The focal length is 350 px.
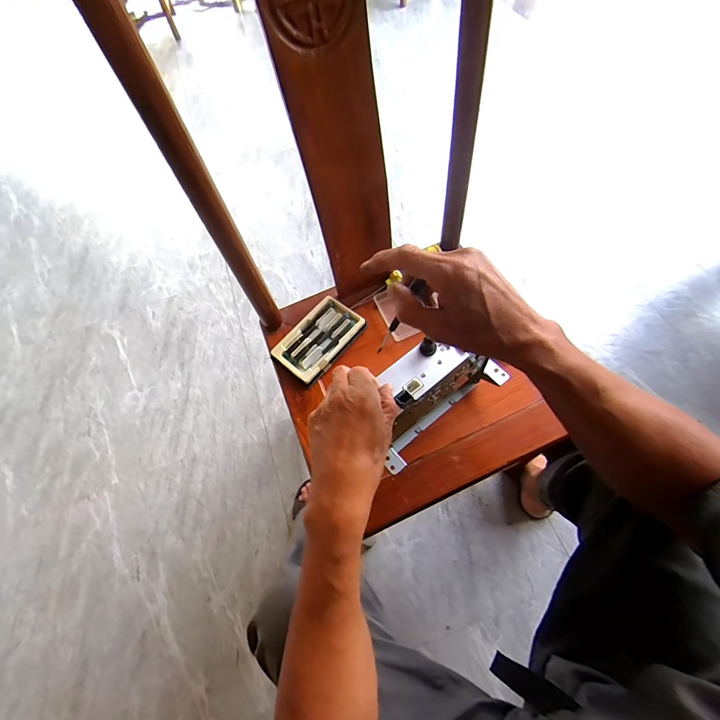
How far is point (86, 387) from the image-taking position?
1.074 m

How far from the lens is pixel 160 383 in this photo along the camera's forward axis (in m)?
1.064

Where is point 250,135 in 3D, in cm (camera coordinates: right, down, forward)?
(-46.9, -95.8, 148.2)

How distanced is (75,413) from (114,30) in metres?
1.084

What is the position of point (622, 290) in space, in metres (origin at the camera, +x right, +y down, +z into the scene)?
(0.767, -0.201, 1.031)

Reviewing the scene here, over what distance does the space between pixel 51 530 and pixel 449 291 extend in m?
1.192

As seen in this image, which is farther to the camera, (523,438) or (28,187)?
(28,187)

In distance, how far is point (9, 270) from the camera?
130.9 cm

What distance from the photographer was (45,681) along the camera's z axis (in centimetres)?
75.4

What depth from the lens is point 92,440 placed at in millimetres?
998

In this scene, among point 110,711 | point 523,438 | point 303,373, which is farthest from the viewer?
point 110,711

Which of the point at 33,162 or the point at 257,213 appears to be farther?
the point at 33,162

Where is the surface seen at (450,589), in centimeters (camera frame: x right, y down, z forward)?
(20.1, 51.3, 77.1)

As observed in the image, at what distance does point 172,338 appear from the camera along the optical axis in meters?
1.122

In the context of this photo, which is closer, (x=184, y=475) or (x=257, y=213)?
(x=184, y=475)

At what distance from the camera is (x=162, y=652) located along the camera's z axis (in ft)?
2.501

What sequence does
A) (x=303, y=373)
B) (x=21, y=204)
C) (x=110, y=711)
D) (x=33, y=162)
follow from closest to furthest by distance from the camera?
(x=303, y=373) → (x=110, y=711) → (x=21, y=204) → (x=33, y=162)

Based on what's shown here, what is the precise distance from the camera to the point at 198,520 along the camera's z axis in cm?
87.9

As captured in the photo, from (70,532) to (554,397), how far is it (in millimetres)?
1174

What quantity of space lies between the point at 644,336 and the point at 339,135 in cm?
102.8

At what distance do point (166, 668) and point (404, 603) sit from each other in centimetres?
54.2

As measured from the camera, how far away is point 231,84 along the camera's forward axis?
1.686 metres

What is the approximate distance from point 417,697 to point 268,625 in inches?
6.98
